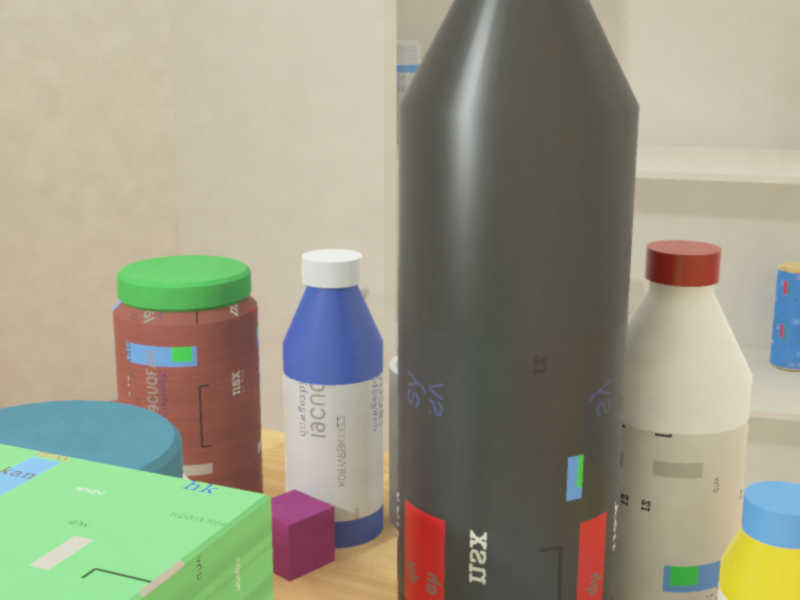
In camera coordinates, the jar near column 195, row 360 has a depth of 56 centimeters.
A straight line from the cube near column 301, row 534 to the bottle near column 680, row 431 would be 19 centimeters long.
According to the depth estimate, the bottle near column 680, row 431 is 45 centimeters from the camera.
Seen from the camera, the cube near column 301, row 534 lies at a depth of 54 centimeters.
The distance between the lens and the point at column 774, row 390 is 136 centimeters.
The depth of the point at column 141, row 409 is 36 centimeters.
